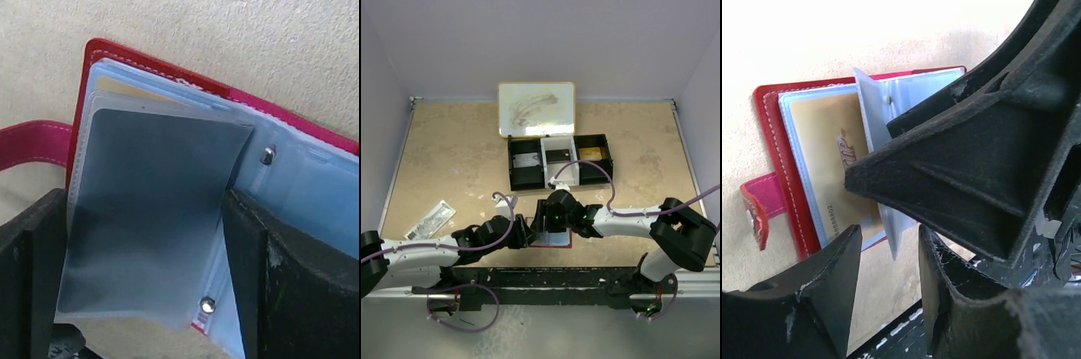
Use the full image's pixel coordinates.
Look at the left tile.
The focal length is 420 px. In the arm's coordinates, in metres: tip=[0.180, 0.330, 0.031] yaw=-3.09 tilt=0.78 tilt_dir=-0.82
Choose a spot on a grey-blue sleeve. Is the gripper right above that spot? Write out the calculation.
Grey-blue sleeve: at (153, 213)
Where the gripper would land: (145, 197)
Gap right in the image: about 0.006 m
Gap up in the image: about -0.002 m
Image right, in the arm's axes = (cos(yaw), sin(yaw)) = (cos(-3.09), sin(-3.09)) = (-0.999, -0.052)
Image up, in the arm's axes = (-sin(yaw), cos(yaw)) = (0.052, -0.999)
Move = gap right * image right + gap up * image up = 0.006 * (-0.999, -0.052) + (-0.002) * (0.052, -0.999) = (-0.006, 0.002) m
Goal = tip + move = (0.180, 0.330) + (-0.006, 0.002) = (0.174, 0.332) m
Length of the move = sqrt((-0.006)^2 + 0.002^2) = 0.006 m
Lined up (within 0.02 m)? 0.006 < 0.02, so yes
